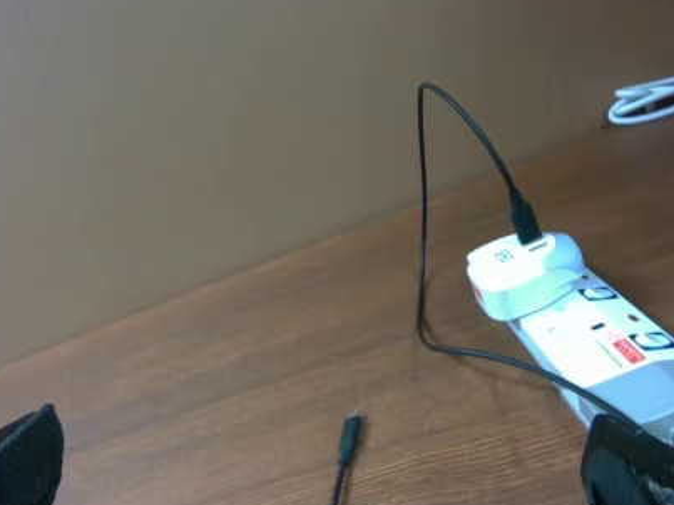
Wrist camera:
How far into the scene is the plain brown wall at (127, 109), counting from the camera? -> 564 mm
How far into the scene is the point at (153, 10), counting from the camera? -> 524 mm
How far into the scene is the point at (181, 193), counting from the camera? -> 609 mm
